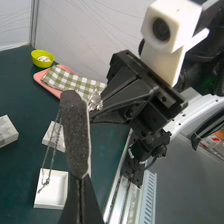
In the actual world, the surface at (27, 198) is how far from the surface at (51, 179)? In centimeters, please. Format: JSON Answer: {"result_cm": 6.6}
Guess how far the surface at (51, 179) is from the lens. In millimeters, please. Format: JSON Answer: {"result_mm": 342}
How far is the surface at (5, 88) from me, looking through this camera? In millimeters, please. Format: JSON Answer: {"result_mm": 452}
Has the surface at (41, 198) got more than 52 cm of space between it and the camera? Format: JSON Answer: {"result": false}
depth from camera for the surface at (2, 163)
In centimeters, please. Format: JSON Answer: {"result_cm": 30.5}
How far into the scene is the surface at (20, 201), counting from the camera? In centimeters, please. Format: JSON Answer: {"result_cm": 28.3}
